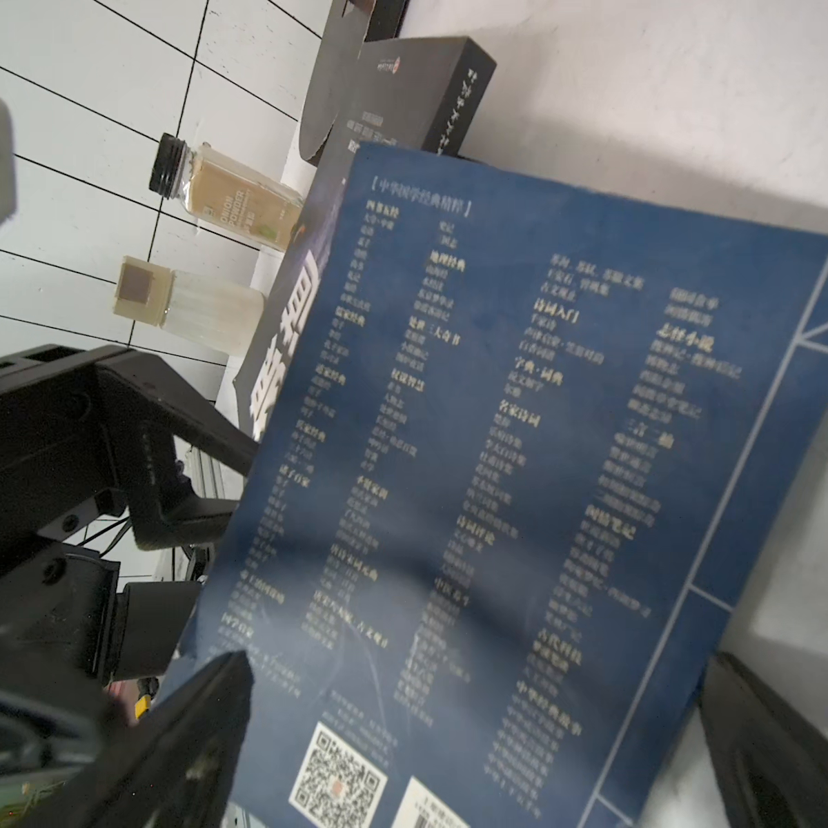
Input: Which is nearer to the fingertips of the gripper, the dark book seen at column 421, row 79 or the blue book seen at column 569, row 366? Use a full sentence.
Output: Of the dark book seen at column 421, row 79 and the blue book seen at column 569, row 366, the one with less distance to the fingertips is the blue book.
